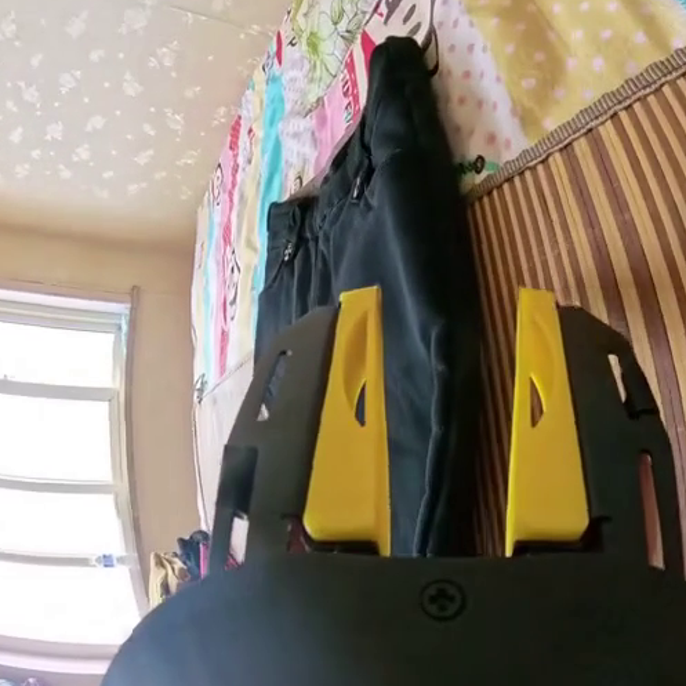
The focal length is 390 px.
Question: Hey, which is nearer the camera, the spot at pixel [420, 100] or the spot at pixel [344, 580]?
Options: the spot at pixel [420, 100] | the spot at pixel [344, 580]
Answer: the spot at pixel [344, 580]

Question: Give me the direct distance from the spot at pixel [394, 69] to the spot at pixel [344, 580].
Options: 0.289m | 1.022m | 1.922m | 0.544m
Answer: 0.289m

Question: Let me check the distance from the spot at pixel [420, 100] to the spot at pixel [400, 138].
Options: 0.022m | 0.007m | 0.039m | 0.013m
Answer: 0.039m

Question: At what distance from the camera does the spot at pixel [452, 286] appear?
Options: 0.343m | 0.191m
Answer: 0.191m

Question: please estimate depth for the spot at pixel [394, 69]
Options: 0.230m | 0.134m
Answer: 0.230m

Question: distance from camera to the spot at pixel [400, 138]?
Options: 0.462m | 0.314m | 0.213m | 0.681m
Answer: 0.213m

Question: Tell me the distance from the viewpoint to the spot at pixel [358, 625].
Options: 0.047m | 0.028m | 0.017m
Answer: 0.047m

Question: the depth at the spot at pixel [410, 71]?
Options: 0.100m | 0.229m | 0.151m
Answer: 0.229m

